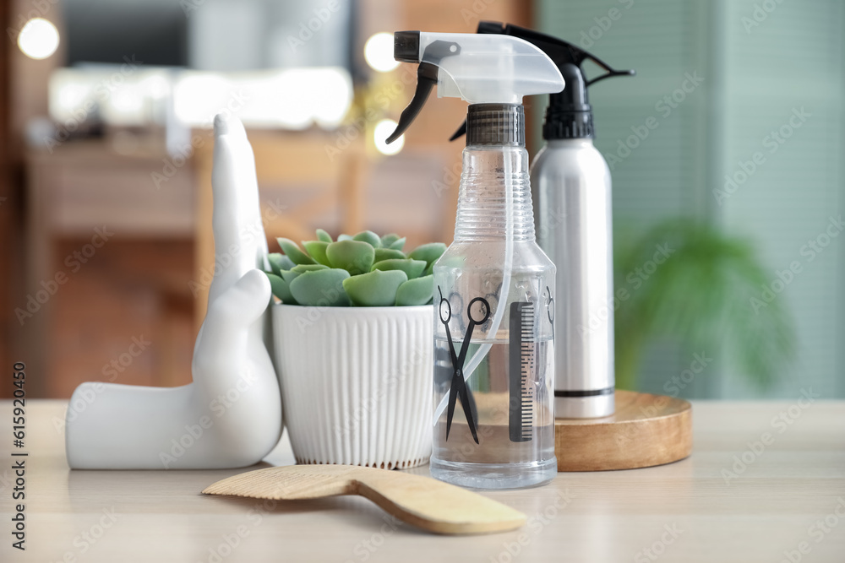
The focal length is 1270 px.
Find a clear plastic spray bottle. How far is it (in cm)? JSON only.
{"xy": [490, 267], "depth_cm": 66.6}
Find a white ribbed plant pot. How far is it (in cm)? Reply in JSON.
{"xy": [356, 383], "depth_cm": 69.9}
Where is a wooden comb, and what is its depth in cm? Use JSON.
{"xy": [380, 490], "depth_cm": 61.1}
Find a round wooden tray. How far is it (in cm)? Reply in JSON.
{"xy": [627, 435], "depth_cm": 71.3}
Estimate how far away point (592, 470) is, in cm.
71.0
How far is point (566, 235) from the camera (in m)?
0.728
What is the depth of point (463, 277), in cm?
66.8
